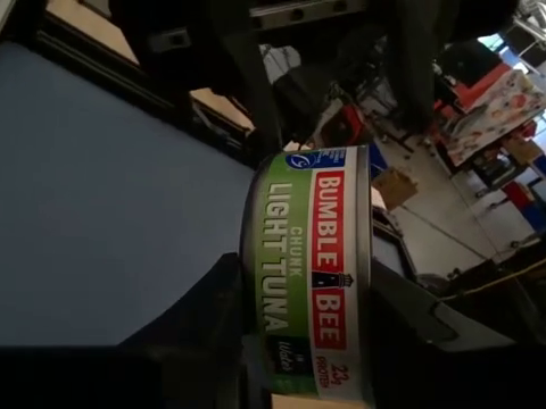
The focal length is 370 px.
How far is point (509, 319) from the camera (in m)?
2.034
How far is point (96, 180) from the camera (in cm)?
37.8
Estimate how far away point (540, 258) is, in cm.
258.2
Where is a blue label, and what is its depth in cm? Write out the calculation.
Location: (329, 158)
Edge pixels: (286, 162), (345, 157)
Span in the image = √((345 − 286)² + (162 − 157)²) = 59 px
Real span ≈ 1.6 cm
Distance = focal length × real span / span in the image = 370 × 1.6 / 59 = 10.0 cm
